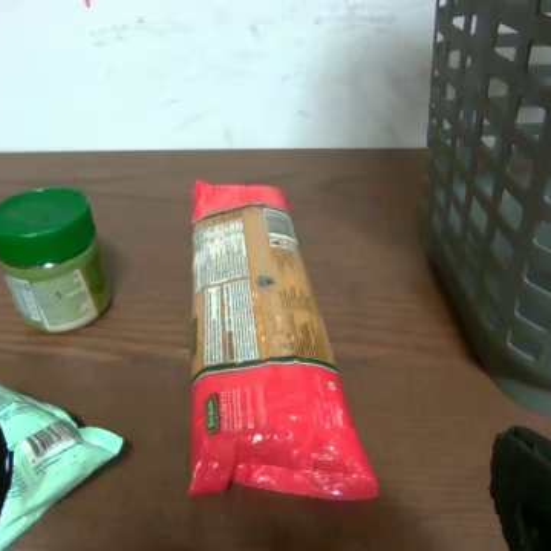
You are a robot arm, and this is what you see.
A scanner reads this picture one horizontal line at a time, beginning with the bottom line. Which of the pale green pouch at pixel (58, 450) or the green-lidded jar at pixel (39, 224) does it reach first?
the pale green pouch
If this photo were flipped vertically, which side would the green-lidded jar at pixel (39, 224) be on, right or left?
left
